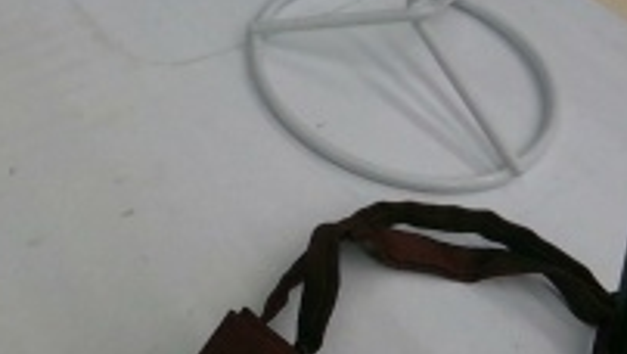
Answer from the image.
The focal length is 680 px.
What's the camera depth reading for the point at (600, 17)?

I'd say 372 mm.

Determine whether the point at (299, 100) is positioned at a distance of less than 100 mm from the camera. (yes/no)

No.

please estimate depth for the point at (308, 228)

About 241 mm.

Nearer to camera: the point at (293, 54), or the point at (107, 243)?

The point at (107, 243) is in front.

Not the pixel distance, the real one: how far is the point at (299, 100) from the point at (265, 113)?

Best guess: 17 mm.

